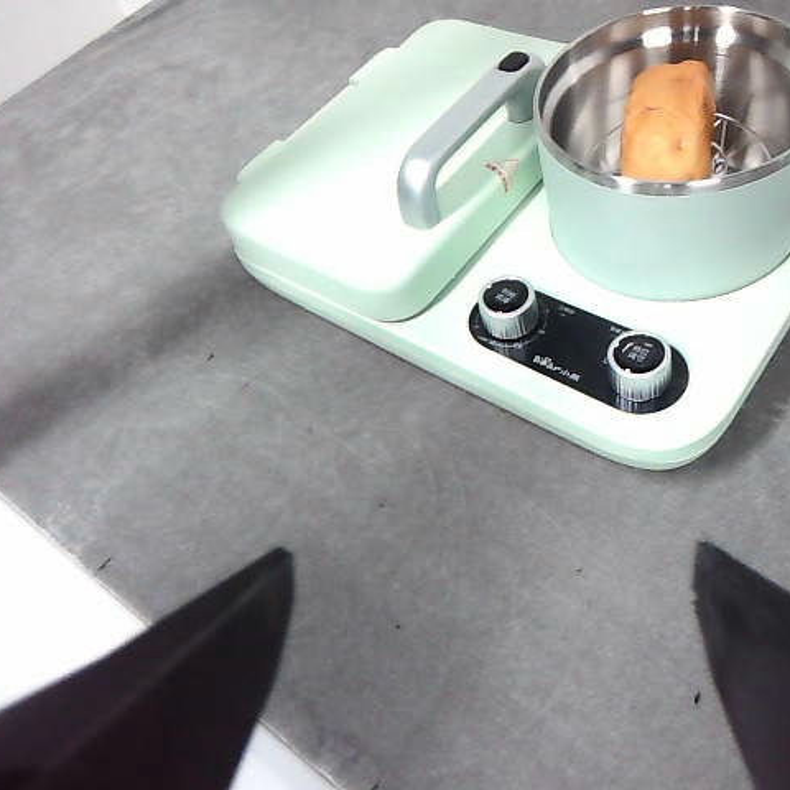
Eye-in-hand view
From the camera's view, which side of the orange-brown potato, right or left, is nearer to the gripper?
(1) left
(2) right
(1)
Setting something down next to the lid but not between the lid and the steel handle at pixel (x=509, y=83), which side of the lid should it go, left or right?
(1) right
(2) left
(2)
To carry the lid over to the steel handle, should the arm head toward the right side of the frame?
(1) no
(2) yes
(2)
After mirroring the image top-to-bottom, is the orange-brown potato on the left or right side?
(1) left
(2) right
(2)
